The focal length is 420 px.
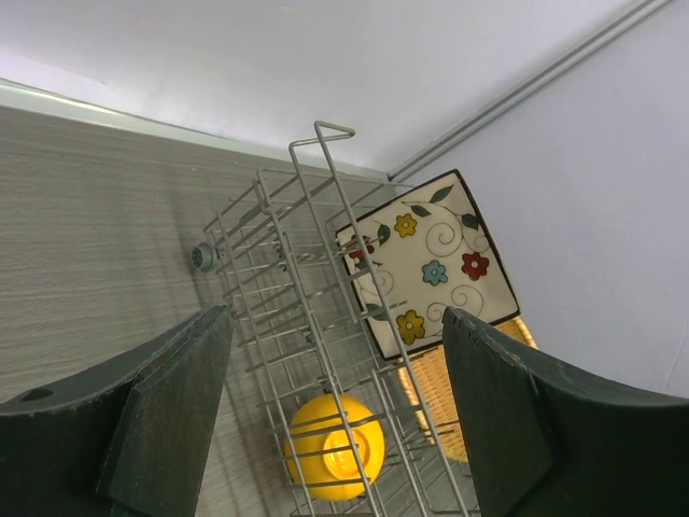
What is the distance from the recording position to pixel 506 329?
599 mm

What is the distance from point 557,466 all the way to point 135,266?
480 millimetres

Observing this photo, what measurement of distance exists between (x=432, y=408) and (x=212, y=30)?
1.916ft

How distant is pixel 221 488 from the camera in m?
0.430

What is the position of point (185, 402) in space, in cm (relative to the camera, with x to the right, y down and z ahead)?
(-4.0, 3.5, 10.4)

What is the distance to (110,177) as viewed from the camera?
49.2 cm

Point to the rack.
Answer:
[275, 269]

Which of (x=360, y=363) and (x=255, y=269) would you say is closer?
(x=255, y=269)

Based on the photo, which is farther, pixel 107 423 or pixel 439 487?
pixel 439 487

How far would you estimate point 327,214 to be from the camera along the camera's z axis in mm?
751

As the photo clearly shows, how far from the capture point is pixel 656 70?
2.330 ft

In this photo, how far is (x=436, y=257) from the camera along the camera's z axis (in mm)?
589

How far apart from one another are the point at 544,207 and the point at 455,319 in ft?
2.595

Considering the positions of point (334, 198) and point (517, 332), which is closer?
point (517, 332)

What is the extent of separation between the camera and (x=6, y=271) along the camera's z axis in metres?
0.380

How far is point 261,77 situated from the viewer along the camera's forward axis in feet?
1.955

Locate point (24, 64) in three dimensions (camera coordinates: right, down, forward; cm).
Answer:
(-34.9, -21.3, 45.4)

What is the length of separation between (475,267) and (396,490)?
1.085 ft
